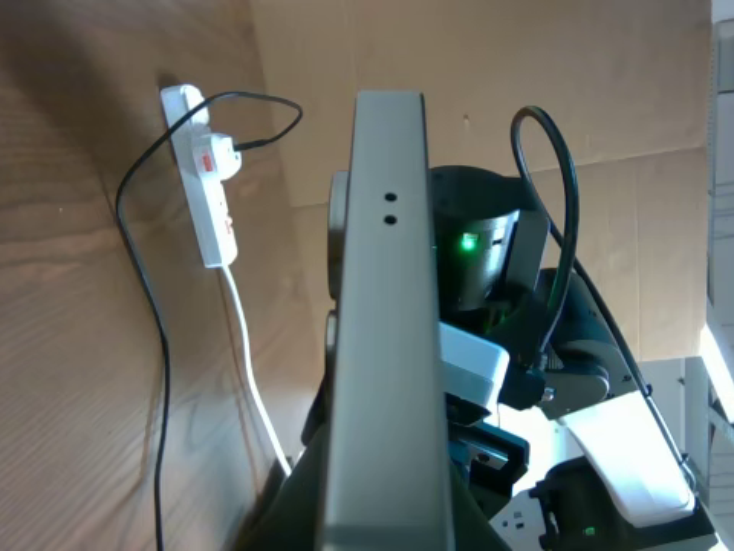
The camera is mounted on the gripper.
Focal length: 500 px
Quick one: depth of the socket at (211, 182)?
Approximately 578 mm.
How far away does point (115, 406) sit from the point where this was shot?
Approximately 400 mm.
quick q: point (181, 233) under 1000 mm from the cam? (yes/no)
Yes.
